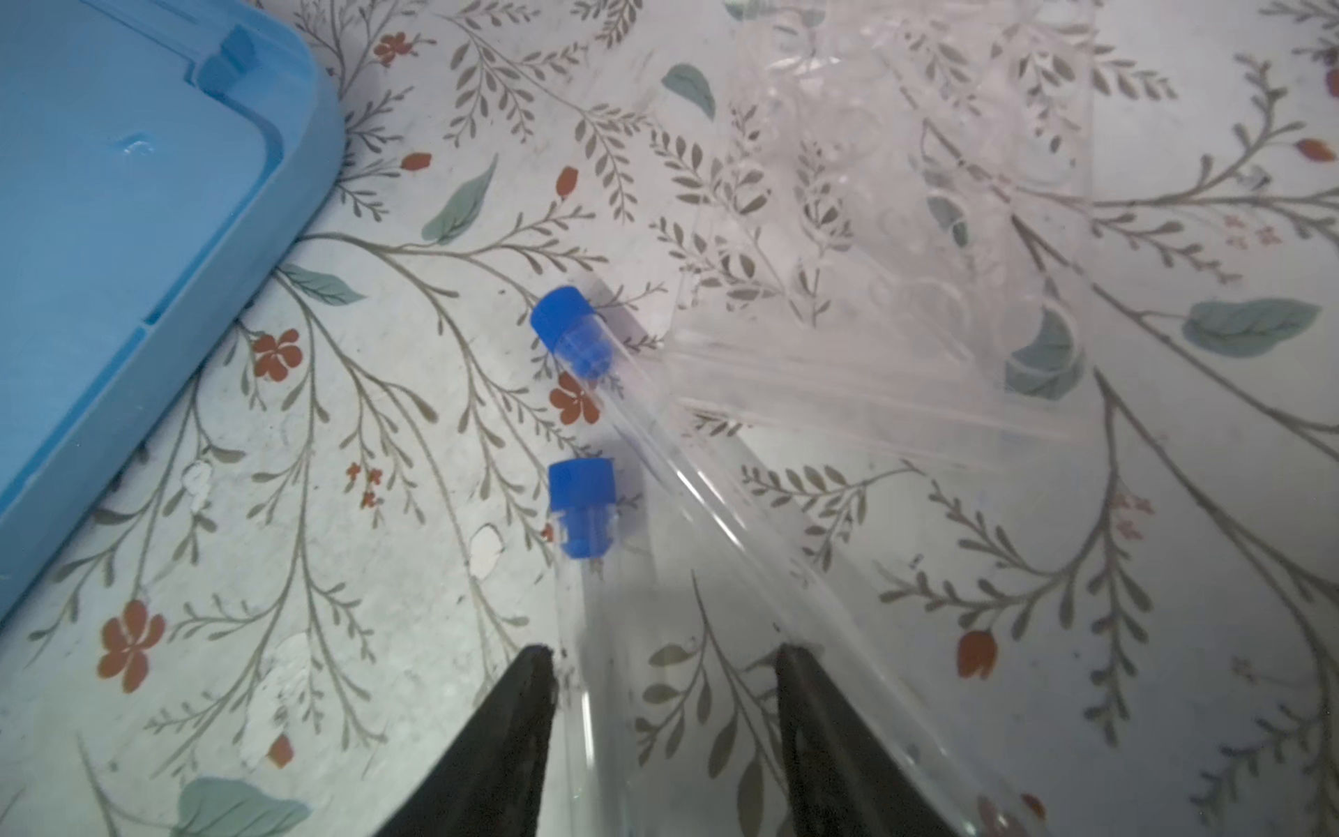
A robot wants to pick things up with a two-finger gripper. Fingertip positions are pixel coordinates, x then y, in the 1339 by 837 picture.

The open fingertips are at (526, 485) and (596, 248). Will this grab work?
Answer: No

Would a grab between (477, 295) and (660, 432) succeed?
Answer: Yes

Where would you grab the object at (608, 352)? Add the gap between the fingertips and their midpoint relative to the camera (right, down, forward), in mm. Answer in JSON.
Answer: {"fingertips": [[524, 390], [633, 293]], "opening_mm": 38, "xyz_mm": [-23, -16, 124]}

